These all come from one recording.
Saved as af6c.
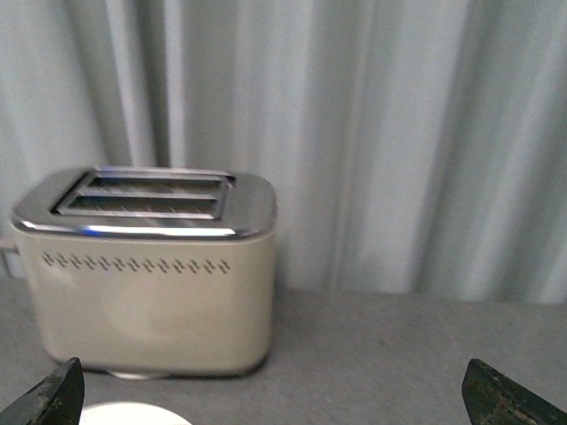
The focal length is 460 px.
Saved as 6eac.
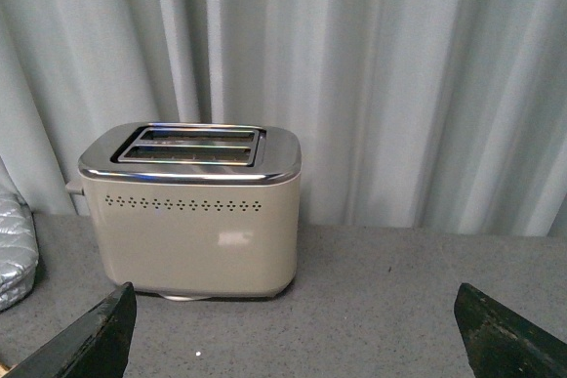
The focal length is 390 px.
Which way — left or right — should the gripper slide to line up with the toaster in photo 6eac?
left
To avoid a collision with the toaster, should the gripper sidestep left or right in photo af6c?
right
